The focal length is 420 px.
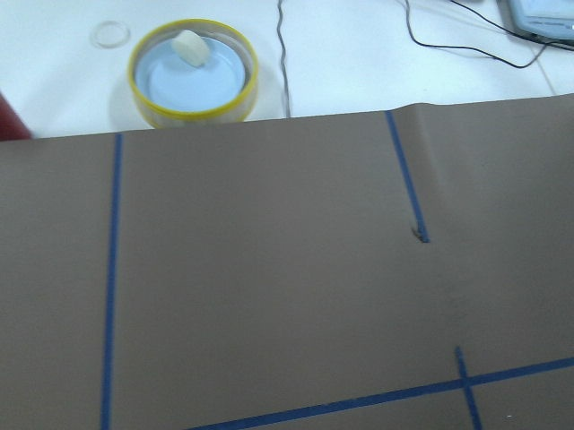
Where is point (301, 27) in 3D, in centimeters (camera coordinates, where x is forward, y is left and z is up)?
(84.8, -3.0, 38.7)

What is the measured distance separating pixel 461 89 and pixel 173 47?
0.54 m

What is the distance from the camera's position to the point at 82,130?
69.1 cm

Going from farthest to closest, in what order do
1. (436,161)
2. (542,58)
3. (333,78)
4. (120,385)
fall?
(542,58)
(333,78)
(436,161)
(120,385)

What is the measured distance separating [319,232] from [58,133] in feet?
1.54

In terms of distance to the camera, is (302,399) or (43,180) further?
(43,180)

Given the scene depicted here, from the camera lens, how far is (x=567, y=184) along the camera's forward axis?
612 mm

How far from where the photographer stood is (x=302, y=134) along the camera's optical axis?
611mm

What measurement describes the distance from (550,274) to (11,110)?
79.8 centimetres

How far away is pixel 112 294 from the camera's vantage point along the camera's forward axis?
495 mm

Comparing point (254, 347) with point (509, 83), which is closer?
point (254, 347)

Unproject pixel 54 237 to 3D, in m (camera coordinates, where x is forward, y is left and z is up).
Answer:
(0.517, 0.289, -0.026)

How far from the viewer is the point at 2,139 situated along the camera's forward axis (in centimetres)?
61.6

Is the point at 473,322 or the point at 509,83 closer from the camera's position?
the point at 473,322

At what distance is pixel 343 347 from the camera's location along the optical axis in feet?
1.61

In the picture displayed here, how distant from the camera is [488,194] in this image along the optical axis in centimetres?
59.5

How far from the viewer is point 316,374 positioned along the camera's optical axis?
477 millimetres

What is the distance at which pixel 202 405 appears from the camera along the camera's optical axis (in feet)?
1.49

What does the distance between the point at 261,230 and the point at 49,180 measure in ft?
0.94

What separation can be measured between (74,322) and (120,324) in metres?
0.05

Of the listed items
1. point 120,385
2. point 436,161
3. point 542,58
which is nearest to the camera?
point 120,385

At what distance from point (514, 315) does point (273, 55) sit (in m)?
0.61

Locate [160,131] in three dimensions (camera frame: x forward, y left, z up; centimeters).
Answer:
(59.4, 18.0, 12.2)
